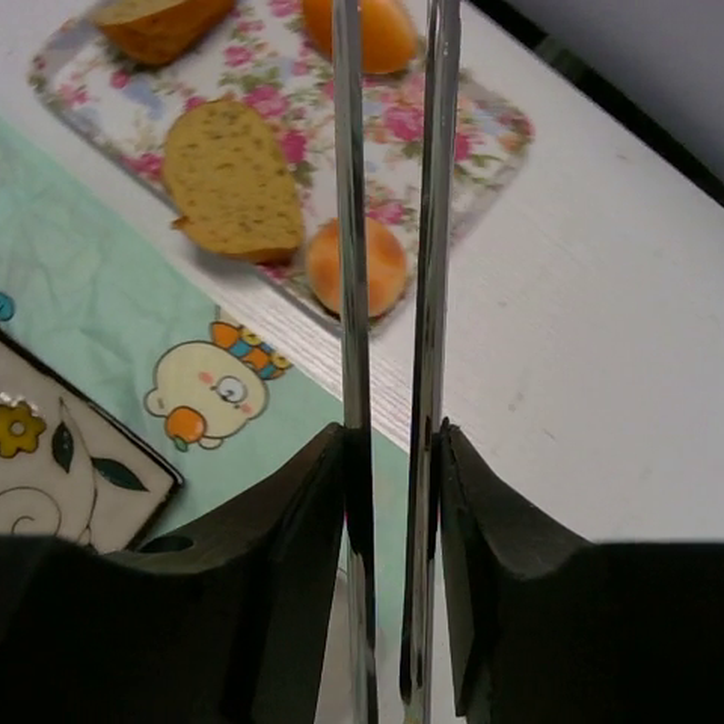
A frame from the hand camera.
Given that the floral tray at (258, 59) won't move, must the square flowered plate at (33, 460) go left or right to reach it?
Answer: right
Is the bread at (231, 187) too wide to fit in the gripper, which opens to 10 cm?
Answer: no
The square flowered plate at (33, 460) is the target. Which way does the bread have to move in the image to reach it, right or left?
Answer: left
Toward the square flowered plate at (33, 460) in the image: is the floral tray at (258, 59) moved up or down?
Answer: down
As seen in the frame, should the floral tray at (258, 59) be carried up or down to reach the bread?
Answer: down
